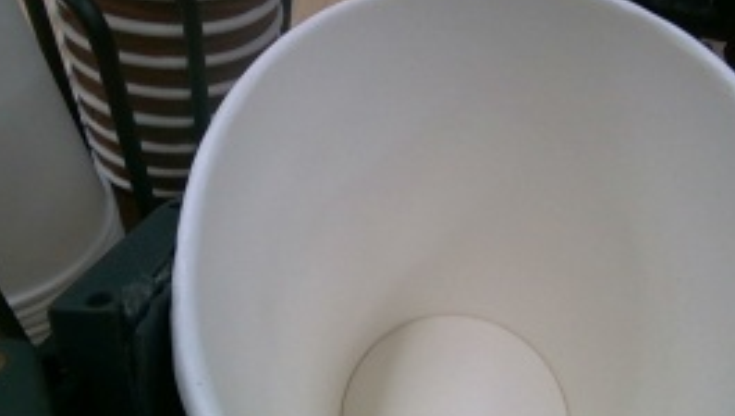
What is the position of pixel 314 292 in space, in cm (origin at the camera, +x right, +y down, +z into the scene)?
(-1.0, 1.6, 11.4)

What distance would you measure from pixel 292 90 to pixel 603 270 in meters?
0.065

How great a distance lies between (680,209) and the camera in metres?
0.088

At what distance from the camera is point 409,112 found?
10.3 cm

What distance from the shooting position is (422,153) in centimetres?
11.2

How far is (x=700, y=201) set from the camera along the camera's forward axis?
85 mm

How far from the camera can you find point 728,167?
3.17 inches

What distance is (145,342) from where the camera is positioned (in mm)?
69

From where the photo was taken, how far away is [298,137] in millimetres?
93

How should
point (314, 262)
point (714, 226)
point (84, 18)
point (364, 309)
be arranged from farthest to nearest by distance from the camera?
1. point (84, 18)
2. point (364, 309)
3. point (314, 262)
4. point (714, 226)

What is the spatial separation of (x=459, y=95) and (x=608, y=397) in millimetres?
64

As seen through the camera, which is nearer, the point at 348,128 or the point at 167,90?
the point at 348,128

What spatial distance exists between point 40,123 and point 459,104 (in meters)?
0.128

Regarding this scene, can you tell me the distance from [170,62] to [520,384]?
16.5cm

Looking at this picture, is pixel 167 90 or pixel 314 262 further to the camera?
pixel 167 90

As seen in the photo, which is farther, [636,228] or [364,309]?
[364,309]

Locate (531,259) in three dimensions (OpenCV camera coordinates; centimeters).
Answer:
(3.6, 1.1, 12.8)

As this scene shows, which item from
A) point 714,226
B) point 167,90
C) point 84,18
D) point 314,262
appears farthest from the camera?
point 167,90

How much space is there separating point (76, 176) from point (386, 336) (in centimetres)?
11.0

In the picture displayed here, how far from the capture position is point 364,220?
0.119 metres

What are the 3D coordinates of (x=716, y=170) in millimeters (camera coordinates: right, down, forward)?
(50, -5, 82)

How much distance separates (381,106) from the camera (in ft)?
0.326

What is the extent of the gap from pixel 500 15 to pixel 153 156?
7.86 inches
